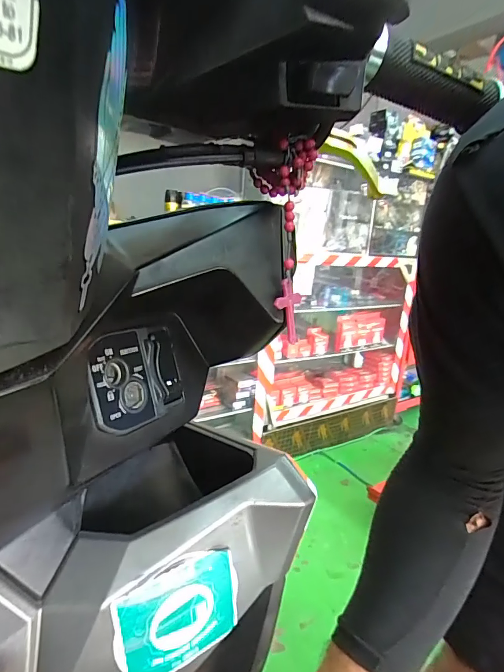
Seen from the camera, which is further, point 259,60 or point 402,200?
point 402,200

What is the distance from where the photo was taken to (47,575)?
0.23m

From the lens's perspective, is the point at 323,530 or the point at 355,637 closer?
the point at 355,637

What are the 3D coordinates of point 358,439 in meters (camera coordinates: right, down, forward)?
(0.597, 0.578, 2.219)

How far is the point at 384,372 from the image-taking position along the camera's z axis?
7.535 feet

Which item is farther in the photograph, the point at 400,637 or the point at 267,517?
the point at 400,637

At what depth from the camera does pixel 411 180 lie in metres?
1.96

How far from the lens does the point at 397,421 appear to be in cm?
240.2

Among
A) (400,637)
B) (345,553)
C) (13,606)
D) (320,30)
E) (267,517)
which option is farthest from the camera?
(345,553)

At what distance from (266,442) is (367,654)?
1553mm

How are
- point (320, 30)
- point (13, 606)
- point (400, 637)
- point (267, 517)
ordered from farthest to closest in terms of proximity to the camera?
1. point (400, 637)
2. point (267, 517)
3. point (13, 606)
4. point (320, 30)

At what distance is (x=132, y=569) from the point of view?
22.7 cm

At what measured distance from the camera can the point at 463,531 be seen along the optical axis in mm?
338

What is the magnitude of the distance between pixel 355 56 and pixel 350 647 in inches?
16.83

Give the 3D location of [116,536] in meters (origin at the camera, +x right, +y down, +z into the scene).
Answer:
(-0.083, 0.122, 0.241)

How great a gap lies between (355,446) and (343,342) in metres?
0.60

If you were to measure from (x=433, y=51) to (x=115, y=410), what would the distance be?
0.907 feet

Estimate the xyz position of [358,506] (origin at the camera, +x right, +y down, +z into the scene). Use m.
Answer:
(0.435, 0.697, 1.617)

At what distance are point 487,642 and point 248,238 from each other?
2.025 ft

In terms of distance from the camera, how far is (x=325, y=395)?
2.04 metres

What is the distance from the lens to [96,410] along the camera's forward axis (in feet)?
0.67

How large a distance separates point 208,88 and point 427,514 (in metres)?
0.37

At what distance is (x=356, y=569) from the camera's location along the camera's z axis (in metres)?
1.32
